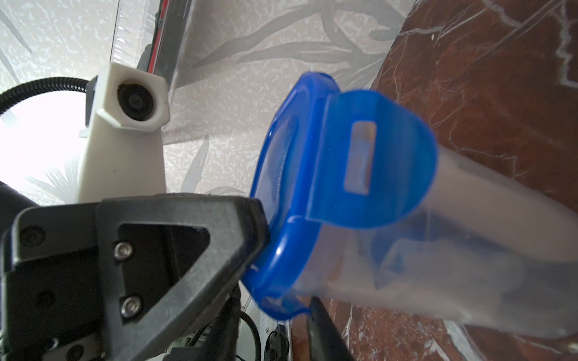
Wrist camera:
Which is nearer to us in this shot, the spot at pixel (107, 59) or the spot at pixel (75, 291)? Answer: The spot at pixel (75, 291) is nearer.
Looking at this photo, what's the depth of the spot at pixel (47, 146)? Answer: Depth: 18.3 in.
In terms of distance to the camera, which is greater: the spot at pixel (202, 51) or the spot at pixel (523, 349)? Answer: The more distant is the spot at pixel (202, 51).
Compute the depth of the spot at pixel (235, 276) in camera coordinates. Answer: It's roughly 3.1 in from the lens.
I want to know how far the spot at pixel (40, 348) is from the camera. Answer: Roughly 3.3 in.
How much is the distance from the spot at pixel (523, 349) to the spot at pixel (235, 276)? Answer: About 6.0 in, straight-line.
